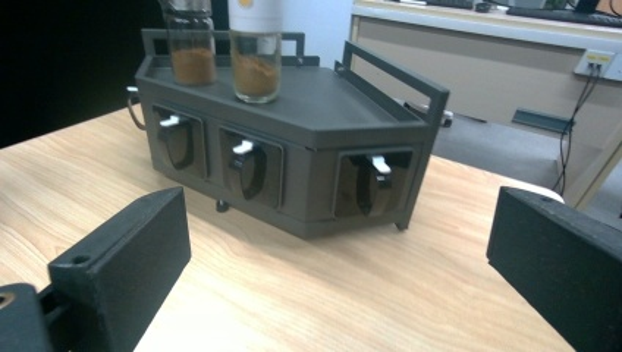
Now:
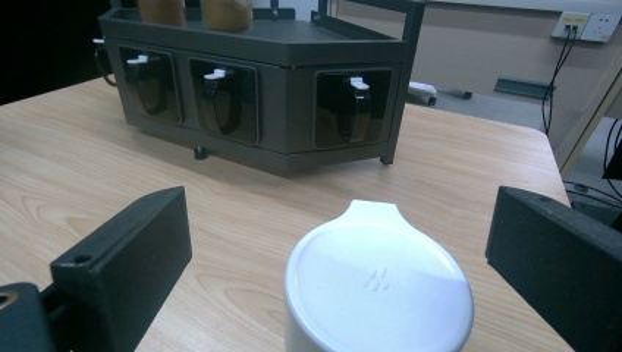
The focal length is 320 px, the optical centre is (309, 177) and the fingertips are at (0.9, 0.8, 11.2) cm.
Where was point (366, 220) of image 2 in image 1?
out of view
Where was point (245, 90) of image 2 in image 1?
[270, 160]
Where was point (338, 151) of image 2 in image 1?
[355, 221]
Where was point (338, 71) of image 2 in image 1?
[361, 152]
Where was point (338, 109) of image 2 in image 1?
[358, 182]
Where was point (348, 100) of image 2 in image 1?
[369, 176]
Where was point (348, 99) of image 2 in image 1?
[369, 175]
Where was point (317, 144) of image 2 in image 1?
[336, 215]
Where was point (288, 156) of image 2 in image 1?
[307, 224]
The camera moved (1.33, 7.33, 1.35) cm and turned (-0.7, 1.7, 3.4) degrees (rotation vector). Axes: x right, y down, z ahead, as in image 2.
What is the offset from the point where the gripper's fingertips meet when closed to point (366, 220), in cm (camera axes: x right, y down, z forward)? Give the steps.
In image 1: out of view, so can't triangulate
Depth by eye ~ 13.0 cm
Right of the camera = (x - centre x) * depth / focal length = (366 - 309) * 13.0 / 320 = 2.3 cm
Down from the camera = (y - centre y) * depth / focal length = (220 - 177) * 13.0 / 320 = 1.7 cm
From the fingertips = (right, down, depth) - fingertips = (2.3, 1.7, 13.0) - (0.9, 0.8, 11.2) = (1.4, 0.9, 1.8) cm
Would the fingertips close on that exact spot? maybe
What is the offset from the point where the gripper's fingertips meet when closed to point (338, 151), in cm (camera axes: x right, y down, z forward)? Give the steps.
In image 1: (355, 221)
Lens distortion: small
Corrected for the turn = (355, 221) rotated by (0.7, -1.7, -3.4) degrees = (348, 214)
Disparity in y = 214 - 151 = 63 px
Pixels from centre = 214 - 177 = 37 px
Depth = (focal length * move down - pixels from centre * move ahead) / disparity = (320 * 7.33 - 37 * 1.35) / 63 = (2345.6 - 49.95) / 63 = 2295.65 / 63 = 36.4 cm
Right of the camera = (x - centre x) * depth / focal length = (338 - 309) * 36.4 / 320 = 3.3 cm
Down from the camera = (y - centre y) * depth / focal length = (151 - 177) * 36.4 / 320 = -3.0 cm
From the fingertips = (right, down, depth) - fingertips = (3.3, -3.0, 36.4) - (0.9, 0.8, 11.2) = (2.4, -3.8, 25.2) cm
Would the fingertips close on that exact spot? no
